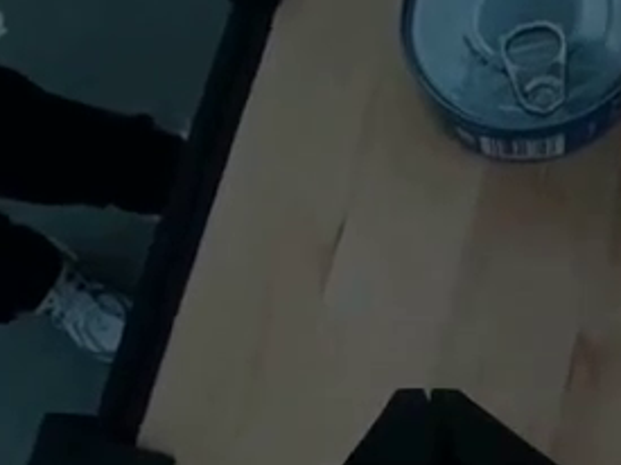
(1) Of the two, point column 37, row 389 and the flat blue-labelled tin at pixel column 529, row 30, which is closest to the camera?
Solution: Of the two, point column 37, row 389 and the flat blue-labelled tin at pixel column 529, row 30, the one nearest the camera is the flat blue-labelled tin at pixel column 529, row 30.
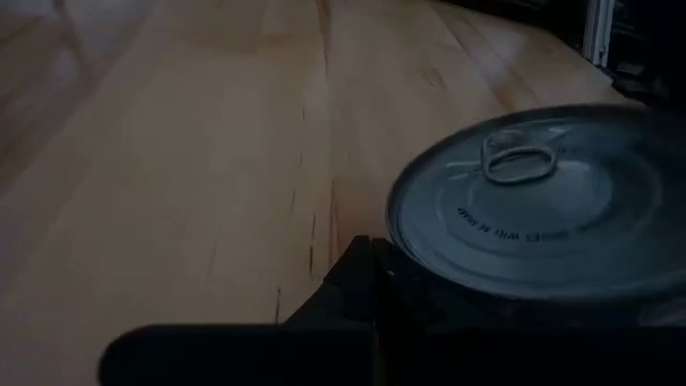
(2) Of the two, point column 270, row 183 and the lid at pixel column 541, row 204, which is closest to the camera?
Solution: Of the two, point column 270, row 183 and the lid at pixel column 541, row 204, the one nearest the camera is the lid at pixel column 541, row 204.
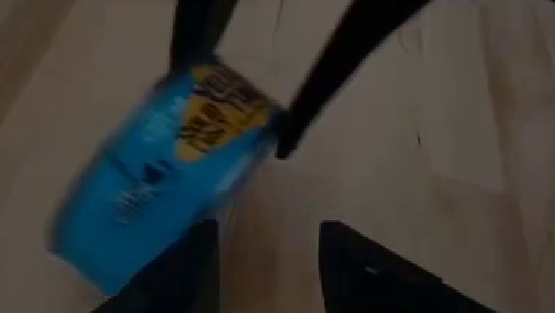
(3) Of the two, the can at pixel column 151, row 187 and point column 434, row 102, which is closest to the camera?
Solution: Of the two, the can at pixel column 151, row 187 and point column 434, row 102, the one nearest the camera is the can at pixel column 151, row 187.
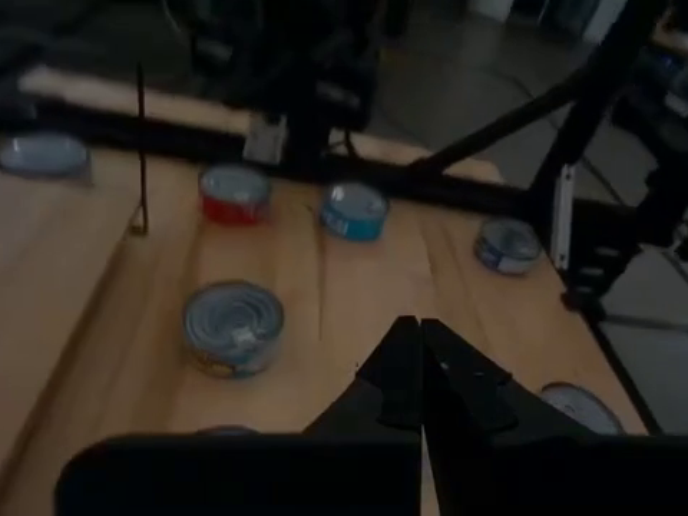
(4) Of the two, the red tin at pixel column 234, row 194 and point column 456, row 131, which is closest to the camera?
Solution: Of the two, the red tin at pixel column 234, row 194 and point column 456, row 131, the one nearest the camera is the red tin at pixel column 234, row 194.
